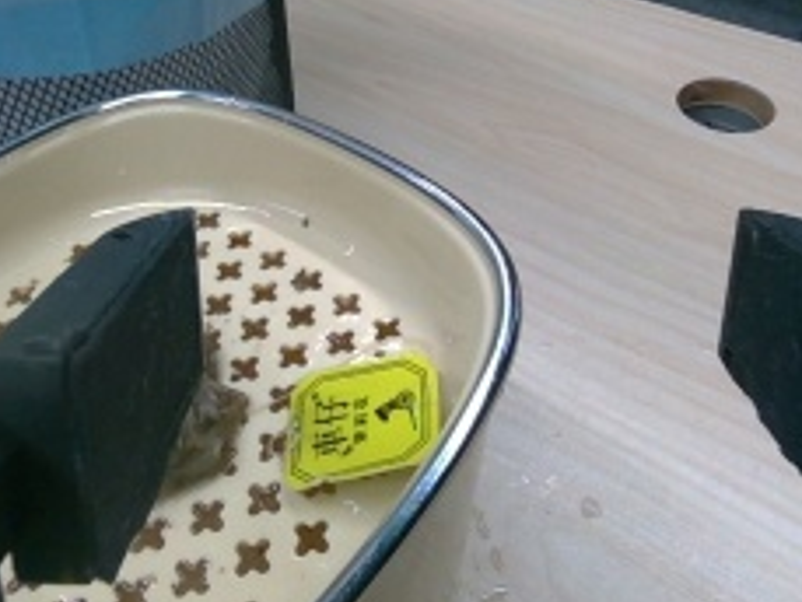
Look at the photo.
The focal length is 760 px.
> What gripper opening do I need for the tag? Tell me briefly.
roughly 3.1 cm
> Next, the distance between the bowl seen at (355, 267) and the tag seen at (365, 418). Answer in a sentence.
That's roughly 4.6 cm.
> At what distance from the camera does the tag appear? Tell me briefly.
Approximately 15.4 cm.
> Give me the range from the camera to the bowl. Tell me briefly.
About 19.1 cm from the camera.
